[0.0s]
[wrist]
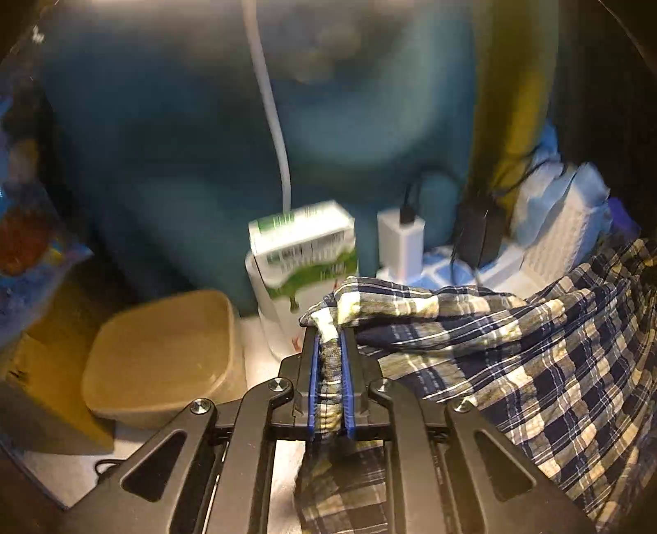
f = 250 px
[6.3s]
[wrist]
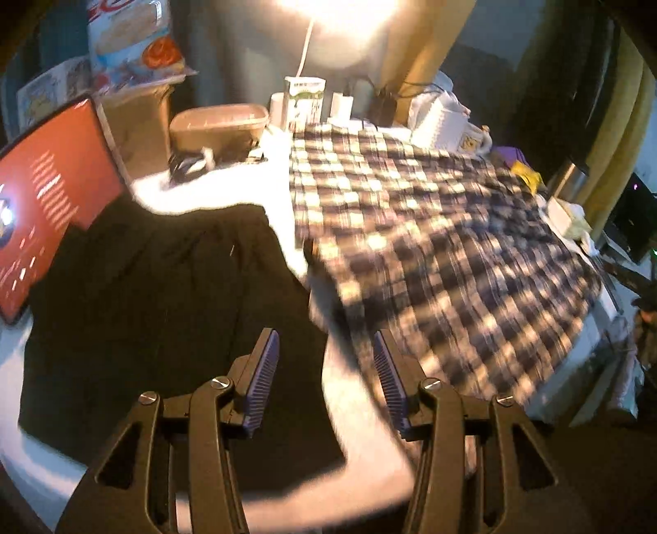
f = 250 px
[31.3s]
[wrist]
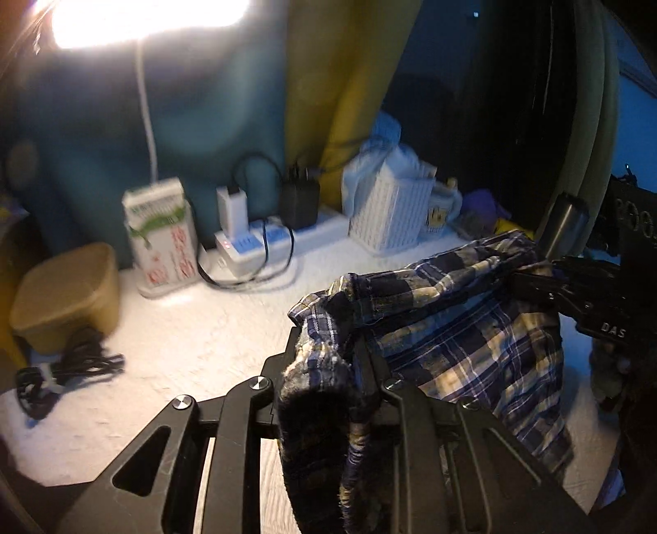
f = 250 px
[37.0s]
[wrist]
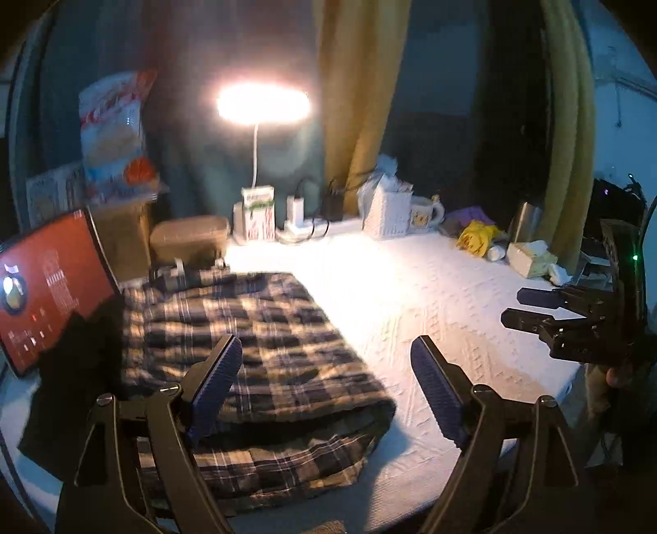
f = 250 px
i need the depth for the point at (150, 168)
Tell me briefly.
About 15.1 in from the camera.
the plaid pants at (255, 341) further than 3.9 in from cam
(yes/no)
Yes
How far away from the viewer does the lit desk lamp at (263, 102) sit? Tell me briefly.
It's roughly 13.8 in from the lens.
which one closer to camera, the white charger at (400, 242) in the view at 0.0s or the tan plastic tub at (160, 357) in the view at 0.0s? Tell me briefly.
It looks like the tan plastic tub is nearer.
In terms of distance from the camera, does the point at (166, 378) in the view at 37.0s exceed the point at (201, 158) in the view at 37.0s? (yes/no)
No
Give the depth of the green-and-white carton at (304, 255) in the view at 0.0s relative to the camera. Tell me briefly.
6.2 in, roughly.
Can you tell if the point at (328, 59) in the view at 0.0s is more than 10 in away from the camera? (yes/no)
No
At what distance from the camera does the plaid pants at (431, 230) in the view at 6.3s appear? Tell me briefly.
I'd estimate 9.7 in.
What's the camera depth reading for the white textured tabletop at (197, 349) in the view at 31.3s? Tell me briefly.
8.1 in or so.
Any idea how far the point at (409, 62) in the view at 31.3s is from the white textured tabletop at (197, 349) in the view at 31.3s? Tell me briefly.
Best guess: 21.9 in.
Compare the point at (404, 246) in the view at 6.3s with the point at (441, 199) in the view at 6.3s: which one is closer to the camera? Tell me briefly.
The point at (404, 246) in the view at 6.3s sits closer.
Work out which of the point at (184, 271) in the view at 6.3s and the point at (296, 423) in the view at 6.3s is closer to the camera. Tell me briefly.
That's the point at (296, 423) in the view at 6.3s.
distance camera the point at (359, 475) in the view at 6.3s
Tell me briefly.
Roughly 5.3 in from the viewpoint.
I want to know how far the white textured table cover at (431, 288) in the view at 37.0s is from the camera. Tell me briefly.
Roughly 16.5 in.
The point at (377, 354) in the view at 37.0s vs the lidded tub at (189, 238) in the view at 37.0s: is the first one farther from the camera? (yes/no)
No
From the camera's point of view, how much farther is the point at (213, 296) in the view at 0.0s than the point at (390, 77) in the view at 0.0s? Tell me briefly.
By about 3.5 in.
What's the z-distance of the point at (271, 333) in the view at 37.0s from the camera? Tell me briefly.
The depth is 10.5 in.
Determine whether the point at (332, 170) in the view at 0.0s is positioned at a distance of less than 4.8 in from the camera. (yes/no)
No
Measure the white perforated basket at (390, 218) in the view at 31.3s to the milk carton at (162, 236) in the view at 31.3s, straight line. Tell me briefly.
That's roughly 10.8 in.
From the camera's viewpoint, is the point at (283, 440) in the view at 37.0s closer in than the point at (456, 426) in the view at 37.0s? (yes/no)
No
